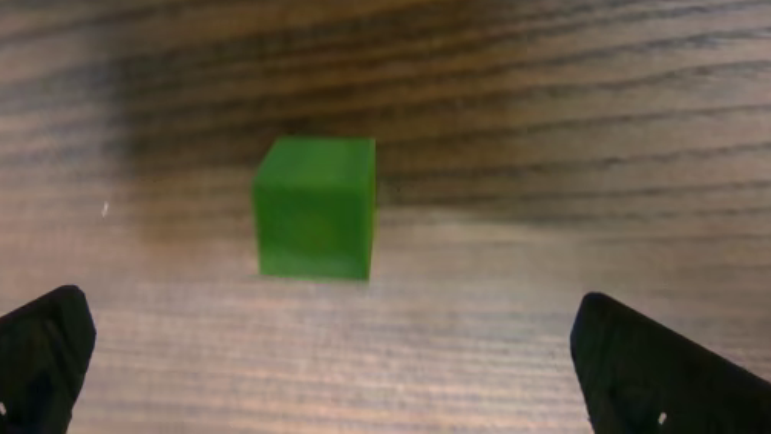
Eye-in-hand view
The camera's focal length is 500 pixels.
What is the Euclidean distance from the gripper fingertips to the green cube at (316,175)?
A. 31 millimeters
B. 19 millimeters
A
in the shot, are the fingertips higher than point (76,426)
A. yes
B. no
A
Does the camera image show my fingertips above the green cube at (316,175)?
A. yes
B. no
B
